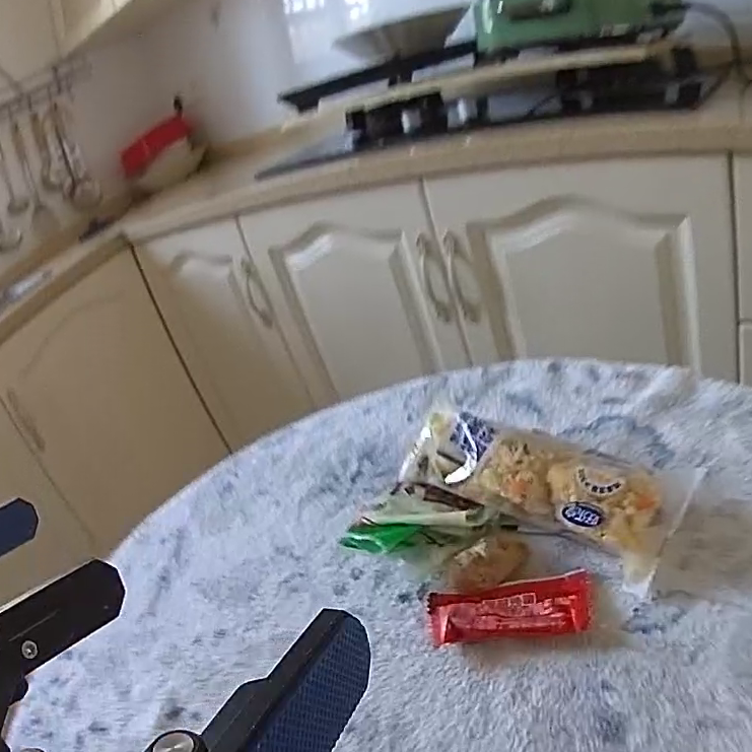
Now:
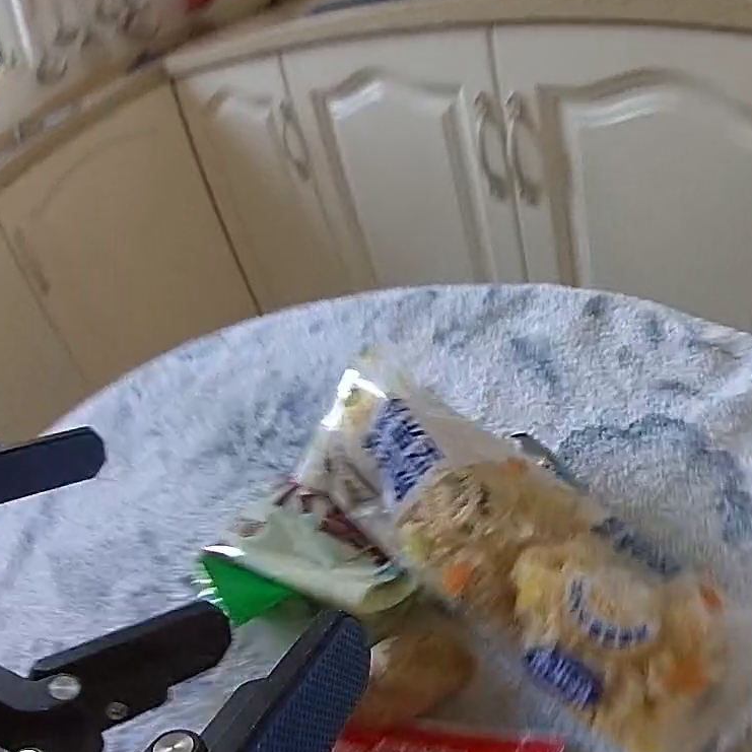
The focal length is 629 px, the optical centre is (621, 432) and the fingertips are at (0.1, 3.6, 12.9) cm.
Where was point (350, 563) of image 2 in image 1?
[447, 511]
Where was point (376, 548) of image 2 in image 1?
[464, 499]
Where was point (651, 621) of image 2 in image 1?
[621, 479]
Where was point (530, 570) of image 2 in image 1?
[555, 474]
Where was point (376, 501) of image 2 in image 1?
[462, 467]
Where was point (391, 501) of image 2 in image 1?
[473, 464]
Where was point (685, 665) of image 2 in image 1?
[642, 497]
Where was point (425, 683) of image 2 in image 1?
[507, 557]
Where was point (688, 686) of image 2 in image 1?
[646, 507]
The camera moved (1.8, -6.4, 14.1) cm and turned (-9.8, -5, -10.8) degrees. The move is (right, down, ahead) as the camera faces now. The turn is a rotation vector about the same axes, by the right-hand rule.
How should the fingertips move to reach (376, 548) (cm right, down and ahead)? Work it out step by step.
Same point in image 1: (464, 499)
Lens distortion: noticeable, but triangulation still works here
With the camera's turn undone = (464, 499) rotated by (9.8, 5, 10.8) degrees = (521, 366)
Disparity in y = 366 - 548 = -182 px
Pixels from centre = 366 - 432 = -66 px
Depth = (focal length × move down - pixels from centre × move ahead) / disparity = (629 × (-6.4) - (-66) × 14.1) / (-182) = (-4025.6 - (-930.6)) / (-182) = -3095 / (-182) = 17.0 cm
Right of the camera ≈ -7.1 cm
Down from the camera ≈ 3.4 cm
From the fingertips = (right, down, depth) - fingertips = (-7.1, 3.4, 17.0) - (0.1, 3.6, 12.9) = (-7.2, -0.2, 4.1) cm
Is that point where the fingertips would close? no
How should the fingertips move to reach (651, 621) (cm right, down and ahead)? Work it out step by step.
Same point in image 1: (621, 479)
Lens distortion: small
With the camera's turn undone = (621, 479) rotated by (9.8, 5, 10.8) degrees = (677, 376)
Disparity in y = 376 - 621 = -245 px
Pixels from centre = 376 - 432 = -56 px
Depth = (focal length × move down - pixels from centre × move ahead) / disparity = (629 × (-6.4) - (-56) × 14.1) / (-245) = (-4025.6 - (-789.6)) / (-245) = -3236 / (-245) = 13.2 cm
Right of the camera = (x - centre x) × depth / focal length = (651 - 621) × 13.2 / 629 = 0.6 cm
Down from the camera = (y - centre y) × depth / focal length = (621 - 432) × 13.2 / 629 = 4.0 cm
From the fingertips = (right, down, depth) - fingertips = (0.6, 4.0, 13.2) - (0.1, 3.6, 12.9) = (0.5, 0.4, 0.3) cm
Is that point where the fingertips would close? yes
